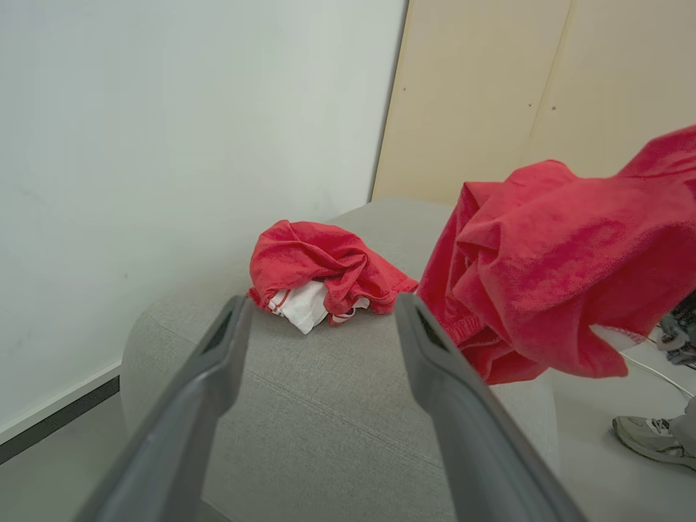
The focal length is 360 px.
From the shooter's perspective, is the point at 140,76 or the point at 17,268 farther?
the point at 140,76

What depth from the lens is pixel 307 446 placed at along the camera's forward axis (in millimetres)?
348

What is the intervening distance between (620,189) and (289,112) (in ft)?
2.98

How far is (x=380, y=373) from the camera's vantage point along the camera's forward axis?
389mm

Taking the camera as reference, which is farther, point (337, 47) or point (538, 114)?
point (538, 114)

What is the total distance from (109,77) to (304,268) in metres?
0.45

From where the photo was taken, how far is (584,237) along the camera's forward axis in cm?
18.4

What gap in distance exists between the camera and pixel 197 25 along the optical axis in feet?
2.10

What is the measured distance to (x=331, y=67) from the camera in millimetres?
1088

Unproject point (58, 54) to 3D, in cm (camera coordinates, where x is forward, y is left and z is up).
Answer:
(45.1, 40.2, 29.0)

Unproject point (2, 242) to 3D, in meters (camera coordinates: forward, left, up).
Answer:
(0.445, 0.489, 0.028)

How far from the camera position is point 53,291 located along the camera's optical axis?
0.53 metres

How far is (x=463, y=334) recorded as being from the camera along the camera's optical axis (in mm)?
252

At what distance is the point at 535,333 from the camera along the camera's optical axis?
18.9cm

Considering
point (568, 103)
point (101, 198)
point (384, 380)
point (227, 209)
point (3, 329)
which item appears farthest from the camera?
point (568, 103)

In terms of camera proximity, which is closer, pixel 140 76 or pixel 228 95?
pixel 140 76

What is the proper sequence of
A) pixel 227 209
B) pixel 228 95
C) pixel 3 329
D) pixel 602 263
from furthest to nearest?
pixel 227 209
pixel 228 95
pixel 3 329
pixel 602 263

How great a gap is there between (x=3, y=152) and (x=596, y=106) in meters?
1.61

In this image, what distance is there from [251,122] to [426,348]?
0.87 metres

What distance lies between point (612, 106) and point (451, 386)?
62.03 inches

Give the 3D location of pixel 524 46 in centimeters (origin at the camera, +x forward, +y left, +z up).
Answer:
(128.0, -60.9, 74.4)

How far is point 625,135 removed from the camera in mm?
1279

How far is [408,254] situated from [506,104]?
1.00 meters
